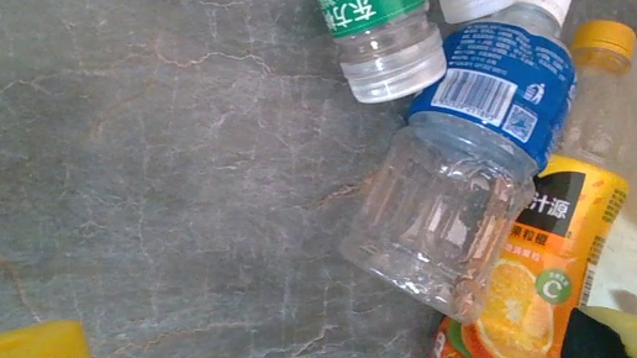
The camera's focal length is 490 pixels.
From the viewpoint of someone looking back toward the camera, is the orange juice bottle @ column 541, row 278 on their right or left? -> left
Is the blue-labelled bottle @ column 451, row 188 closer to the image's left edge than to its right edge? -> no
